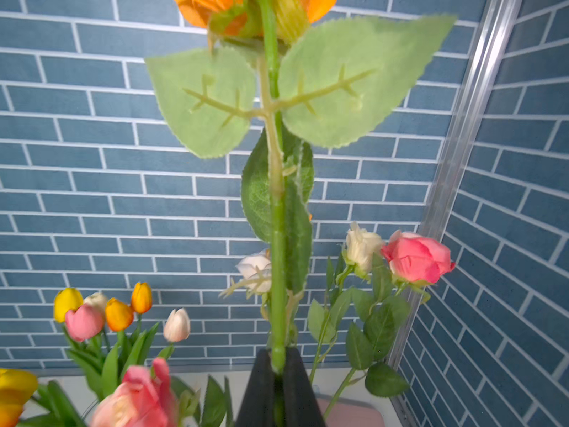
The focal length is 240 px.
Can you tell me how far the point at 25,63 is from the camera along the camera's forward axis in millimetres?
354

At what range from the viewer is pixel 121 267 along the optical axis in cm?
49.6

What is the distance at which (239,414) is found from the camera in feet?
0.207

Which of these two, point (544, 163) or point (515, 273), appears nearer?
point (544, 163)

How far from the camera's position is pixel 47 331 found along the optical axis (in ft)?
1.766

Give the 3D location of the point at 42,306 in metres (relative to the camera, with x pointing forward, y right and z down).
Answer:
(0.512, -0.556, 0.198)

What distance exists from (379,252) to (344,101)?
30.7 centimetres

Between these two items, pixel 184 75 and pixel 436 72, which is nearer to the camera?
pixel 184 75

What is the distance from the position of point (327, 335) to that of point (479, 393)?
32.6cm

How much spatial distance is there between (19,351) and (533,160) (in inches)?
43.39

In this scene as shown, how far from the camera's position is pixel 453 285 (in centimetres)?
49.2

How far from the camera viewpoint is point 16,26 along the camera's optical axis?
1.104 feet

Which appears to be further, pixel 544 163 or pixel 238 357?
pixel 238 357

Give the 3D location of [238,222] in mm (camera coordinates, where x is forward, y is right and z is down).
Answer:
(490, -95, 18)

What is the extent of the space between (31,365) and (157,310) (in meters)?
0.379

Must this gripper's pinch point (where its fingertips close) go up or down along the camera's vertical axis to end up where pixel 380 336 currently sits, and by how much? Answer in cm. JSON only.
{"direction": "down", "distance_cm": 8.2}

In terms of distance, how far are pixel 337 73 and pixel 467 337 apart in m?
0.562

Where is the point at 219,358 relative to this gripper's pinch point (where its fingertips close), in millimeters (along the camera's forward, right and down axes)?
(519, -168, 302)

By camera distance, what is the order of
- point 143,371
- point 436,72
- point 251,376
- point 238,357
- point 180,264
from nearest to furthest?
1. point 251,376
2. point 143,371
3. point 436,72
4. point 180,264
5. point 238,357

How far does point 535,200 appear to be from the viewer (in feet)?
1.187

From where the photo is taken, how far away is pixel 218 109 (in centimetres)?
8.2

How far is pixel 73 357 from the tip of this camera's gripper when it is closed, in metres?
0.381

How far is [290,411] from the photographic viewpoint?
2.51 inches

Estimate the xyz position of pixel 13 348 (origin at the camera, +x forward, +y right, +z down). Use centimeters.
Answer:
(54.3, -66.8, 30.9)

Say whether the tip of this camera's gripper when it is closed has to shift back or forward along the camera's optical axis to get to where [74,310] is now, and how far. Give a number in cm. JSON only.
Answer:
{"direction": "forward", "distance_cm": 21.3}

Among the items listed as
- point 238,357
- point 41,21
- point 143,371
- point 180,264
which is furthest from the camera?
point 238,357

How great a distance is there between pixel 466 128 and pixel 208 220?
1.652ft
